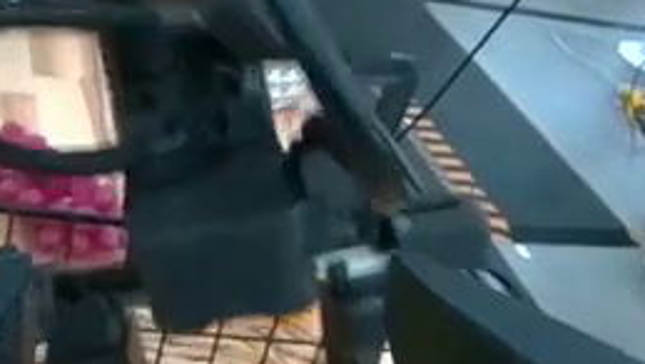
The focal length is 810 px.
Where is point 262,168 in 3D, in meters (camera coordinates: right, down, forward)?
(-0.019, -0.004, 0.247)

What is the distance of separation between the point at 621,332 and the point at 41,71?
1767 millimetres

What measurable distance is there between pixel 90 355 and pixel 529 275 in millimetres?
1976

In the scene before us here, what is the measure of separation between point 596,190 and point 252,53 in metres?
2.54

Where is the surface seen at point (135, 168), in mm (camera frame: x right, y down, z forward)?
(-61, -4, 256)

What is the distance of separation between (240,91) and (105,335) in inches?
3.79

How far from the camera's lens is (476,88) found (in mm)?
2929

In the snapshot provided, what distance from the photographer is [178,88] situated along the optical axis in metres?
0.27

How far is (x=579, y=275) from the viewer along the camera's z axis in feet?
7.36

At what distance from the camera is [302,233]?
0.25 metres

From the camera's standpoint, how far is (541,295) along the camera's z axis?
6.933 ft

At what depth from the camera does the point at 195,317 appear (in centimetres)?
24.9

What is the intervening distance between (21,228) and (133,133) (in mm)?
286

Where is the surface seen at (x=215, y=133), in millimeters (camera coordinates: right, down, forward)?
(-35, -16, 258)

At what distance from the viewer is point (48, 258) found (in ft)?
1.65

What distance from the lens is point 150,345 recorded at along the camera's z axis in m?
0.49

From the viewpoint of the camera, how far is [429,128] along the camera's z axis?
257.7cm
